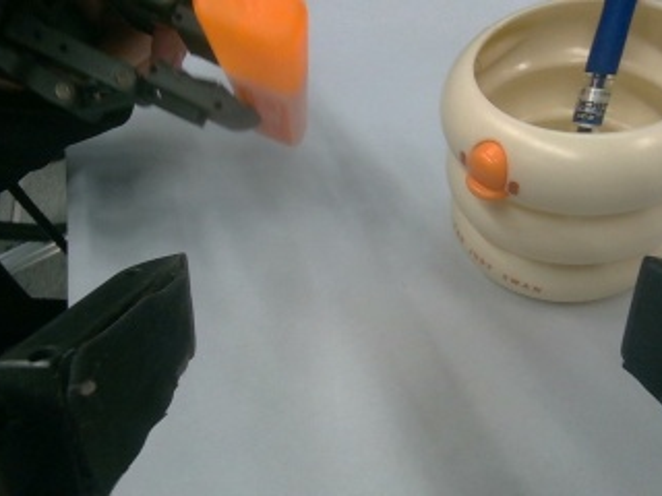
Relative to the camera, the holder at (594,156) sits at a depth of 13.0 centimetres.
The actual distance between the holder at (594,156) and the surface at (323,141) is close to 21.0 centimetres.
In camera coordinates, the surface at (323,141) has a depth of 31.7 centimetres.
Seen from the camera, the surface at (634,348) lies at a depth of 8.1 centimetres.
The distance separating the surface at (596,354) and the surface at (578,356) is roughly 0.8 centimetres.
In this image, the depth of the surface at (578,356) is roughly 18.9 centimetres.
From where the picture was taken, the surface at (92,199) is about 35.3 centimetres away.
